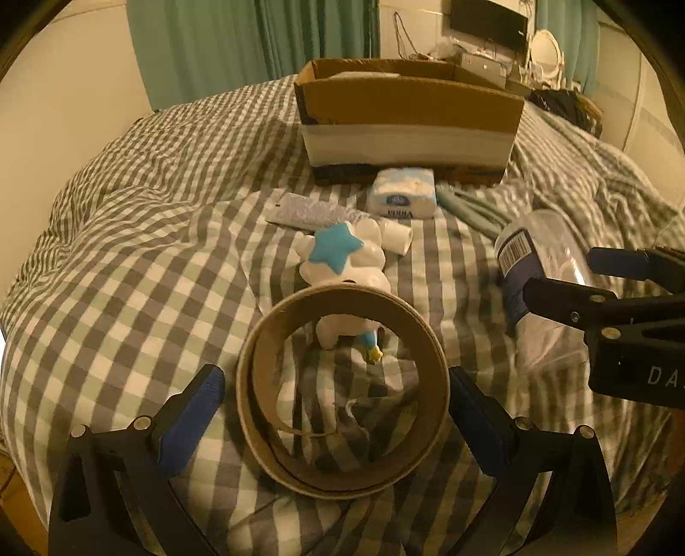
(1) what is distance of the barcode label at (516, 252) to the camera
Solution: approximately 0.125 m
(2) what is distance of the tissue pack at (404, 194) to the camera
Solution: approximately 0.178 m
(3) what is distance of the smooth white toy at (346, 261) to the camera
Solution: approximately 0.134 m
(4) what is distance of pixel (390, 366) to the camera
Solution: approximately 0.138 m
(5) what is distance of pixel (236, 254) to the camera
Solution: approximately 0.160 m
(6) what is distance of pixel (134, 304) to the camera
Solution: approximately 0.102 m
